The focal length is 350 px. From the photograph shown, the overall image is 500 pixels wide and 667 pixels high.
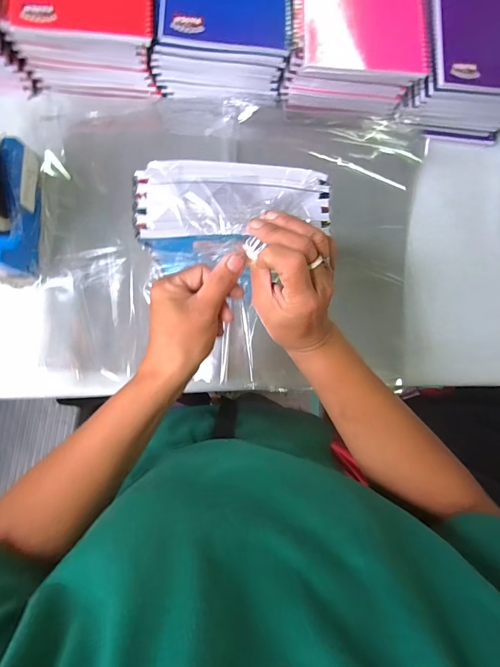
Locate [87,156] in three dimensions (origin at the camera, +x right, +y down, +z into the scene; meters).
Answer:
(-0.211, -0.230, 0.427)

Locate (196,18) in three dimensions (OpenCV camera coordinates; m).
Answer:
(-0.060, -0.351, 0.360)

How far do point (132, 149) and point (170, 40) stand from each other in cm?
13.5

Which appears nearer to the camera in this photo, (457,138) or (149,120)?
(149,120)

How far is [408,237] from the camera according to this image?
0.504m

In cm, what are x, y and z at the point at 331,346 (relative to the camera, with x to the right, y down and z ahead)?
(7.2, 0.9, 32.3)

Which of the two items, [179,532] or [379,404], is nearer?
[179,532]

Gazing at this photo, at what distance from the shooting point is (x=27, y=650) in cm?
17.8

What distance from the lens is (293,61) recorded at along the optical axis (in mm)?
393

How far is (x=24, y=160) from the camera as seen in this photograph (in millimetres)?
383

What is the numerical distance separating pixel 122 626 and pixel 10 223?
390 millimetres

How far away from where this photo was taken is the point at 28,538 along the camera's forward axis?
261 millimetres

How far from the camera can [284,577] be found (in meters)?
0.214

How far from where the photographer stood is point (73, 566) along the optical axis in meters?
0.226

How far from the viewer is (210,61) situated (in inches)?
15.21

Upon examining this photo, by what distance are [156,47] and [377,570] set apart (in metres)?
0.507

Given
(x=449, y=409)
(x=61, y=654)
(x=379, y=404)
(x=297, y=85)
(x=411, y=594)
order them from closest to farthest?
(x=61, y=654)
(x=411, y=594)
(x=379, y=404)
(x=297, y=85)
(x=449, y=409)

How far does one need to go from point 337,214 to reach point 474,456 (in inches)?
21.96

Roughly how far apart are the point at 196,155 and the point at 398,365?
39.7cm

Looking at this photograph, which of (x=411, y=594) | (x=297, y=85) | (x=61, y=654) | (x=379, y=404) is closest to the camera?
(x=61, y=654)

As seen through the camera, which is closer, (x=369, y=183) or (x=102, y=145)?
(x=102, y=145)

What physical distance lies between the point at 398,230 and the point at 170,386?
0.403 m

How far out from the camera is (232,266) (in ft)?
0.923
